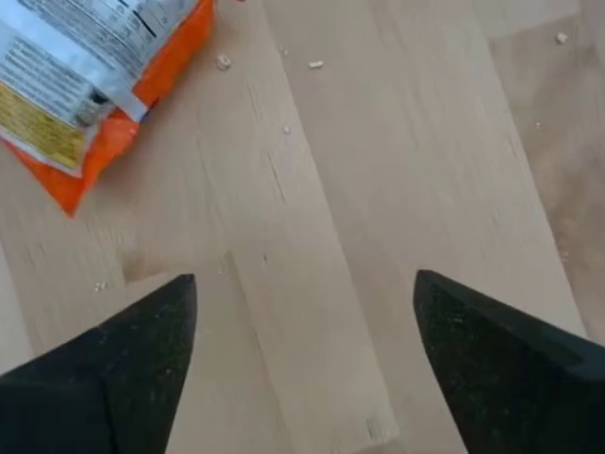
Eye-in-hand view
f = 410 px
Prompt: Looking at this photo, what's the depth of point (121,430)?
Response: 0.062 meters

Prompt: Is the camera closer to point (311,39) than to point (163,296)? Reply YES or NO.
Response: NO

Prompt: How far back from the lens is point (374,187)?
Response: 0.186 meters

